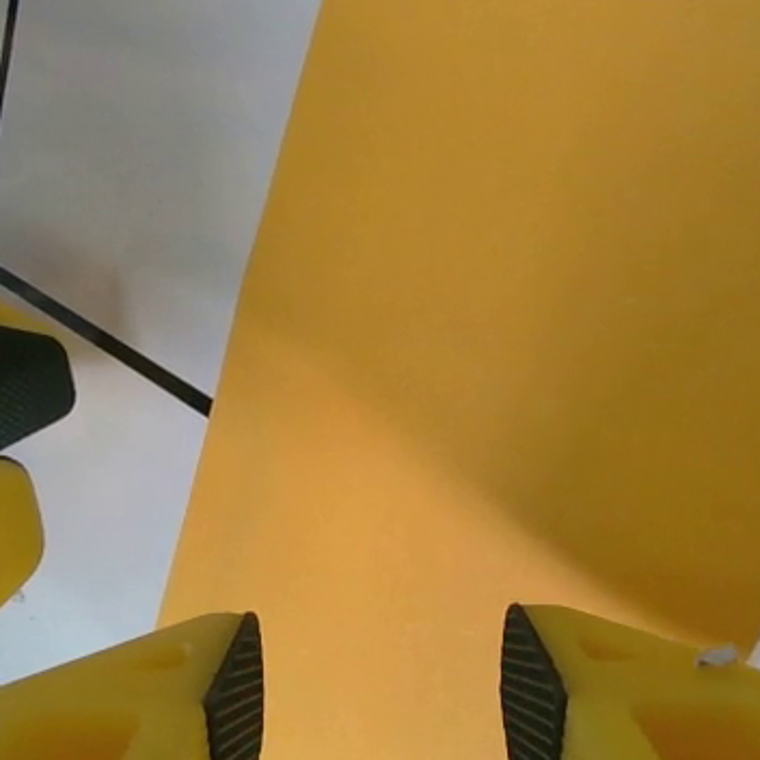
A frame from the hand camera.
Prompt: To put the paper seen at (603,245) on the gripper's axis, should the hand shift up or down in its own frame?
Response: The gripper should go up.

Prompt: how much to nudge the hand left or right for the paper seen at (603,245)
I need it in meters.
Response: I'd say 0.029 meters right.

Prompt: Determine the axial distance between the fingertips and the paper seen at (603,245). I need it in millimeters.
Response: Roughly 38 millimeters.

